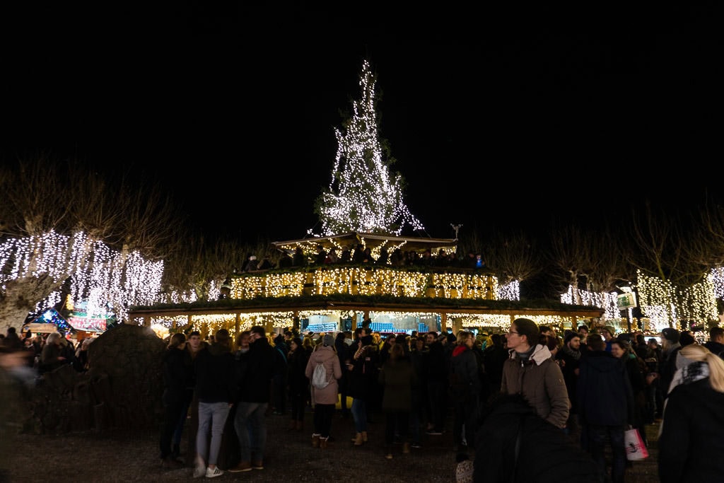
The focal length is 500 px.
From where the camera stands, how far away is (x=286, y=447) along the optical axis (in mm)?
9297

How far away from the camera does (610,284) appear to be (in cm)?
4616

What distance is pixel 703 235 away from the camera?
3112 cm

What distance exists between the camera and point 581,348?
8469mm

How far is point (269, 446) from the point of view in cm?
933

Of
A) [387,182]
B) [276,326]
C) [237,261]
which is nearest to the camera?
[276,326]

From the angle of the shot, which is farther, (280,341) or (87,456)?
(280,341)

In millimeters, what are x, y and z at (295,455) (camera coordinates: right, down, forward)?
(-1127, 3652, 8602)

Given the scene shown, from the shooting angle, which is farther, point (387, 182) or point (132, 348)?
point (387, 182)

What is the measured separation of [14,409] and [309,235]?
2702cm

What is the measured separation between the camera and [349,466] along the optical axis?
7.89 m

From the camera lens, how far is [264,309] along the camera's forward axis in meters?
20.3

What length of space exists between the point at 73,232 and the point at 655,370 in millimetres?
28204

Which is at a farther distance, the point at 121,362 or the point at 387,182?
the point at 387,182

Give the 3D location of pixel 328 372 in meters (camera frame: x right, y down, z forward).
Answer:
(-0.60, 2.35, 9.08)

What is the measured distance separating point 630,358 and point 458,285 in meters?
14.2

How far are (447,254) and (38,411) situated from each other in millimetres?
19629

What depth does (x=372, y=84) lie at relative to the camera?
106 feet

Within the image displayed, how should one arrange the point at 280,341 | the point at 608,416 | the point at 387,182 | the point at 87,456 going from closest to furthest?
the point at 608,416
the point at 87,456
the point at 280,341
the point at 387,182

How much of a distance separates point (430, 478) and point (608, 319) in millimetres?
38377

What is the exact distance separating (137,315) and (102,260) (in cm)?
1725

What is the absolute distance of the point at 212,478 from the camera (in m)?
7.16

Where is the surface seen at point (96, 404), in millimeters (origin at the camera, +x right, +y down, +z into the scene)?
(-5459, 3358, 10375)
